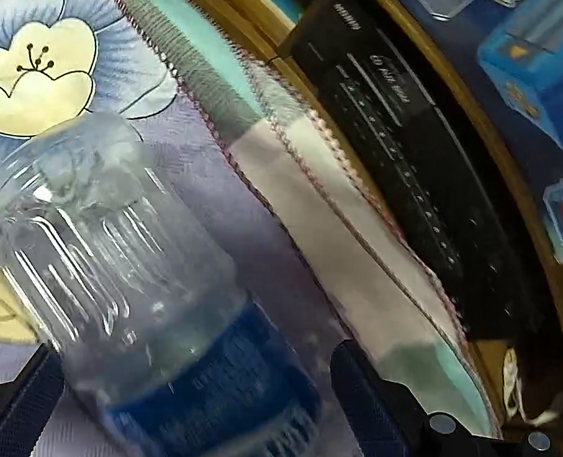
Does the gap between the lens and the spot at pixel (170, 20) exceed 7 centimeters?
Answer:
yes
